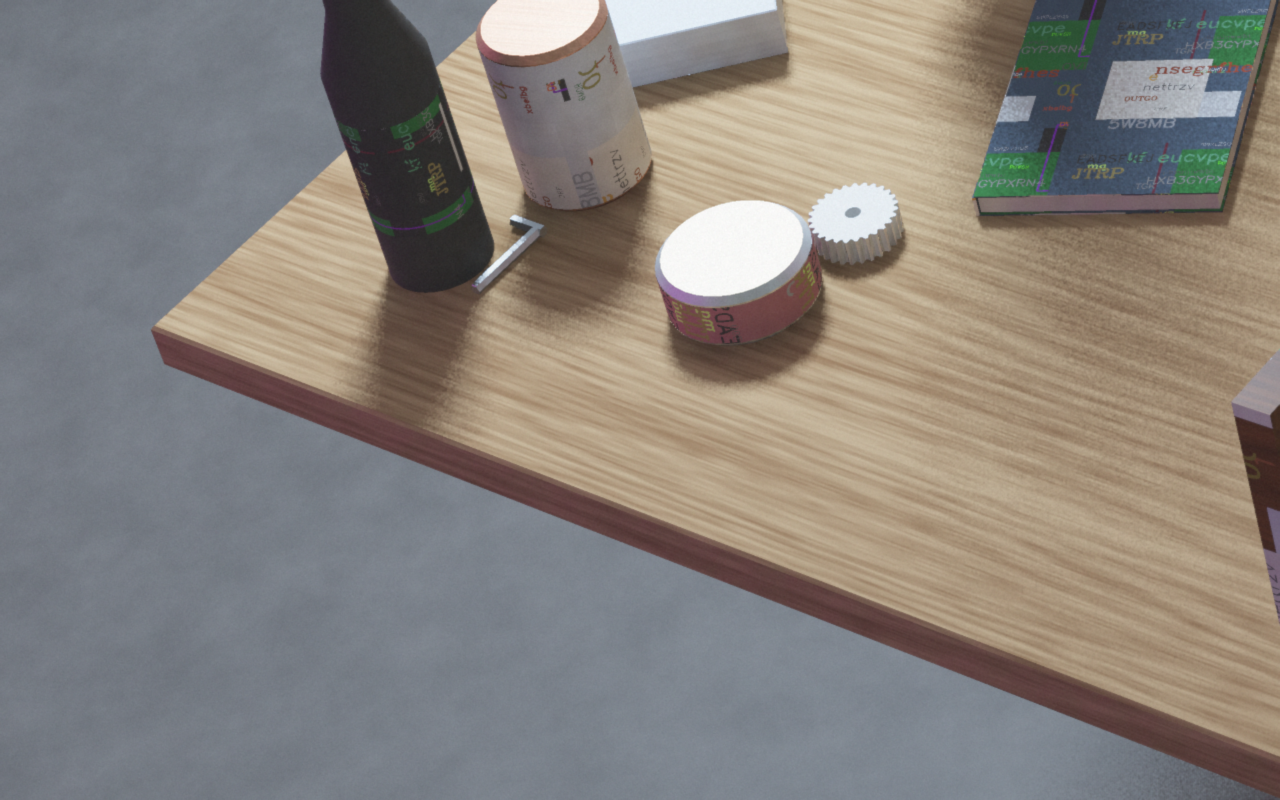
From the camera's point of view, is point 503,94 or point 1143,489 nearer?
point 1143,489

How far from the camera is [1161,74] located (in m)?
2.688

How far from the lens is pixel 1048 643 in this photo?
7.871 ft

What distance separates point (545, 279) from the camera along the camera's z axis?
270.5 centimetres

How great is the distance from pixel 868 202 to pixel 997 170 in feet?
0.232

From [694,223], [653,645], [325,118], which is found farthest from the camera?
[325,118]

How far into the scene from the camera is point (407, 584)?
3.623 metres

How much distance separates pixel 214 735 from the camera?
355.1 centimetres

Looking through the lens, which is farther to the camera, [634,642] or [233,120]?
[233,120]

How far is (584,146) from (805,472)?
0.273 m

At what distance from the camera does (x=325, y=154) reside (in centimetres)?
404.5

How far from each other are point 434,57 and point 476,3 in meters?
0.073

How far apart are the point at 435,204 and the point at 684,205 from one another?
141mm

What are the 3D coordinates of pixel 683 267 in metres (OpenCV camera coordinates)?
(0.023, -0.070, 2.627)

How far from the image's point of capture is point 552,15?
269.6cm

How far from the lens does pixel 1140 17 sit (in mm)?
2731

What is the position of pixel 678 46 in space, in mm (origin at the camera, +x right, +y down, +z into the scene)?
(22, -199, 2800)
